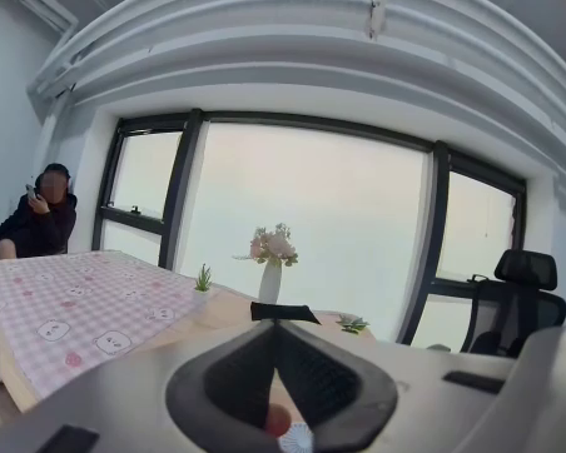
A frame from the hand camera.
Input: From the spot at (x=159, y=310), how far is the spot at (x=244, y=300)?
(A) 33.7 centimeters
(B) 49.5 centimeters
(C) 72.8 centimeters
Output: A
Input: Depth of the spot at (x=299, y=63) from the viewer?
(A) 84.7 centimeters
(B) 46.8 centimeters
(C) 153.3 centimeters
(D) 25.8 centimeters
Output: A
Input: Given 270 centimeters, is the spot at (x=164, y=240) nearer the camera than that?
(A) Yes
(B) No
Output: A
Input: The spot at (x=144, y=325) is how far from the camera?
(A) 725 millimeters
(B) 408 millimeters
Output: B
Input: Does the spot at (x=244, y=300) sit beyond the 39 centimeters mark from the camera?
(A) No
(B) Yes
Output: B
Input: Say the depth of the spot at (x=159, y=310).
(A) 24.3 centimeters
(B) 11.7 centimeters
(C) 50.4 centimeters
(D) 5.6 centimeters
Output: C
